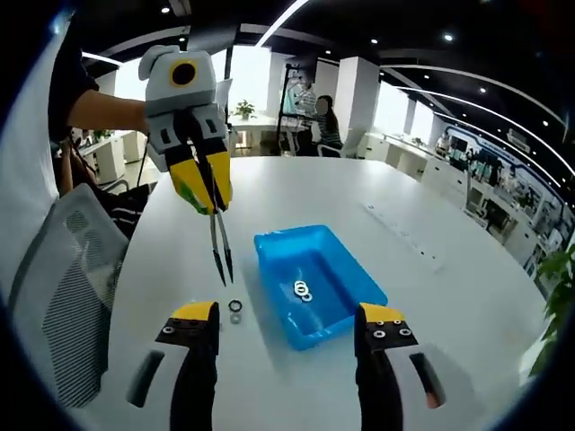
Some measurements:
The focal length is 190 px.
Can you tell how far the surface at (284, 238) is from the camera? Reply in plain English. The camera sees the surface at (284, 238) at a depth of 0.288 metres.
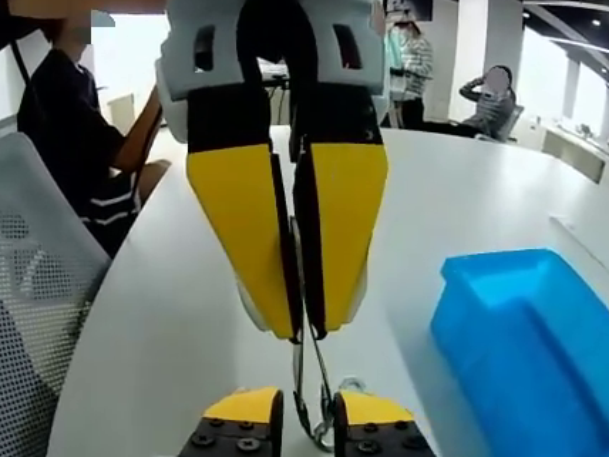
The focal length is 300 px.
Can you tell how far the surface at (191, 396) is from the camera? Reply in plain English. The camera sees the surface at (191, 396) at a depth of 0.138 metres.
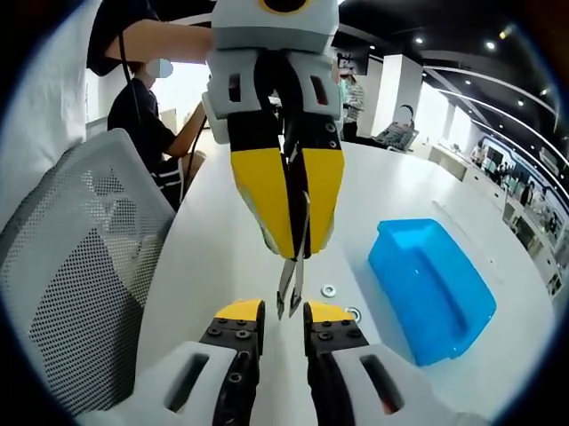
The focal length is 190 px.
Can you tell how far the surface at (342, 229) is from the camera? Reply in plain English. The camera sees the surface at (342, 229) at a depth of 0.258 metres.
